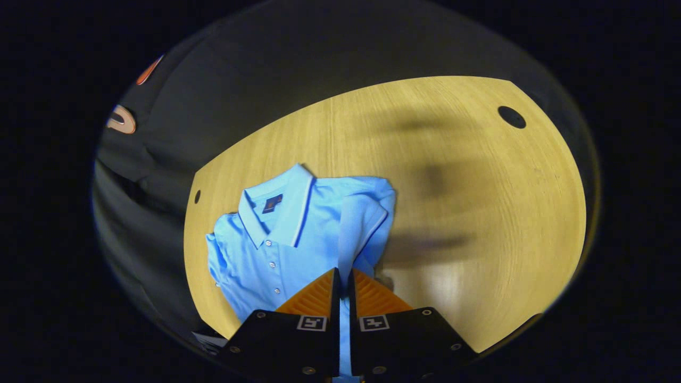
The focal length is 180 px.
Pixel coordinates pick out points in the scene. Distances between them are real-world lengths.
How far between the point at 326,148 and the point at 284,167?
82 millimetres

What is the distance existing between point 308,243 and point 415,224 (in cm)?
13.2

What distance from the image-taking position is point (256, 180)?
291mm

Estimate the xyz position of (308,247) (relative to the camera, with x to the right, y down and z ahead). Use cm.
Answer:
(-4.2, 7.4, 20.6)

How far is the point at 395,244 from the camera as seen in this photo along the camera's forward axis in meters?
0.166

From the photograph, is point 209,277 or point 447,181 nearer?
point 447,181

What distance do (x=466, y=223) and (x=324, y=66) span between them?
0.309m

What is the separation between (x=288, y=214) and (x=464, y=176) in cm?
22.7

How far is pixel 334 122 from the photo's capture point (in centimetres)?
25.1

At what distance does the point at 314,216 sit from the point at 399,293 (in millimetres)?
148

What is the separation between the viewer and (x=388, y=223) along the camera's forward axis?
17.3 cm

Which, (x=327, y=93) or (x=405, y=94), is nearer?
(x=405, y=94)

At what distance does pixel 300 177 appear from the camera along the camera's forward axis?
0.236 m

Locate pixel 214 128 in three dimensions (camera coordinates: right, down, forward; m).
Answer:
(-0.305, -0.184, 0.294)

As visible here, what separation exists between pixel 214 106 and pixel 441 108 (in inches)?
15.93

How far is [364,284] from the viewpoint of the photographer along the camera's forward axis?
0.109 metres

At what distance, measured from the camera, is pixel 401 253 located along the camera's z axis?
161 mm

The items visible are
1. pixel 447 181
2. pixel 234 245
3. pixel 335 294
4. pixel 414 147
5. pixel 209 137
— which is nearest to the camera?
pixel 335 294

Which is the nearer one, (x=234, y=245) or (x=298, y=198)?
(x=298, y=198)

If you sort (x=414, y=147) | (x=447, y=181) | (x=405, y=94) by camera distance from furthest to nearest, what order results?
(x=405, y=94), (x=414, y=147), (x=447, y=181)

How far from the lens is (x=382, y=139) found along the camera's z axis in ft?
0.683

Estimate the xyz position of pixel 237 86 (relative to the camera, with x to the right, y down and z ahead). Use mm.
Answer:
(-181, -215, 196)

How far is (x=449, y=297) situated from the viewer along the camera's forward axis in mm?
122
